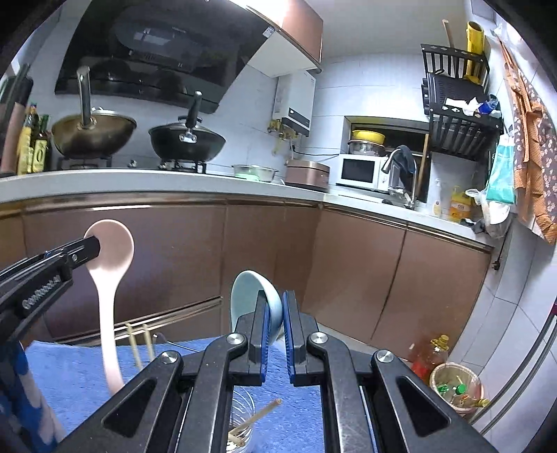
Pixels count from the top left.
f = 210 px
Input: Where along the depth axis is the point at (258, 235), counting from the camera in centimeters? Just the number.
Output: 76.7
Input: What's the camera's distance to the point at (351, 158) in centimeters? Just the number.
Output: 143.9
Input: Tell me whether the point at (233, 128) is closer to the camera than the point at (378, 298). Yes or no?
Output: no
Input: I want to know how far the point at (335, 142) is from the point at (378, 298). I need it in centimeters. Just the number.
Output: 121.2
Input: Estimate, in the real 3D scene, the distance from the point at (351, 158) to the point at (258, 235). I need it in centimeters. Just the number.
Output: 109.7
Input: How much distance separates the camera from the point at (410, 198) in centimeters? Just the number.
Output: 112.1
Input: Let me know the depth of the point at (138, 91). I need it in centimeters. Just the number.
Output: 63.9
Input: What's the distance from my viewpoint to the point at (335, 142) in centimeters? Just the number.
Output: 151.5
